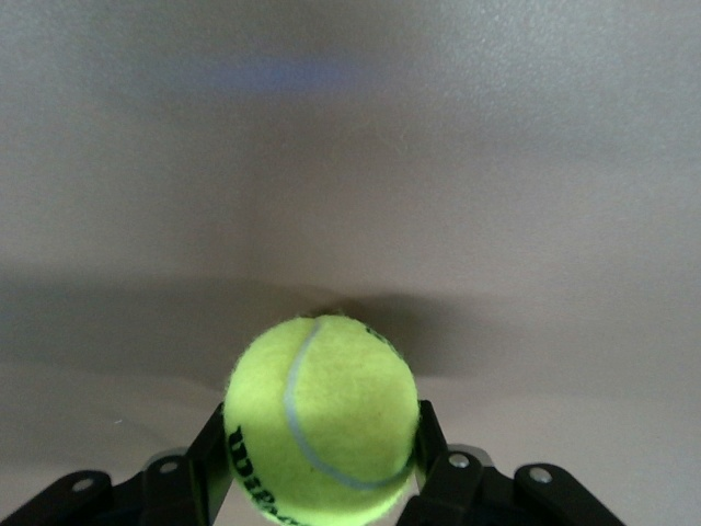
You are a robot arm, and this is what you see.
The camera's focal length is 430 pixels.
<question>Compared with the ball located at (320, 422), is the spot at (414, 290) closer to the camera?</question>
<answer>No</answer>
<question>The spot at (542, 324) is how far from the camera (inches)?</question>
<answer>Approx. 6.4 in</answer>
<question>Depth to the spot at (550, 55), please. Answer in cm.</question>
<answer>Approx. 11.9 cm</answer>
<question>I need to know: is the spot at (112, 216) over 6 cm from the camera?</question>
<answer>Yes</answer>
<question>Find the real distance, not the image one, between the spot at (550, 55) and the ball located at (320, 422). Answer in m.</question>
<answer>Approx. 0.121 m</answer>
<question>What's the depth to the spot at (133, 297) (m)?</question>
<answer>Approx. 0.159 m</answer>
